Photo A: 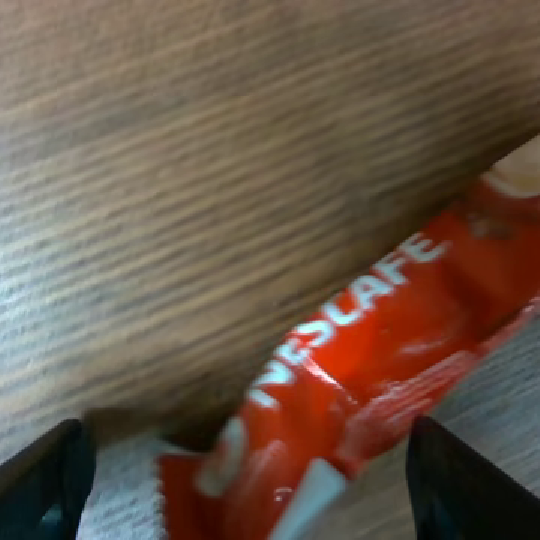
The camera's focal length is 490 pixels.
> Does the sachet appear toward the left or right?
right
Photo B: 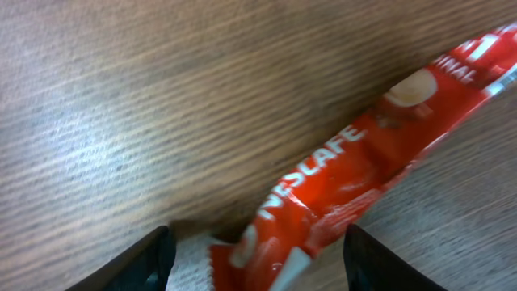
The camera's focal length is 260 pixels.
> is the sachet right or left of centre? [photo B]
right
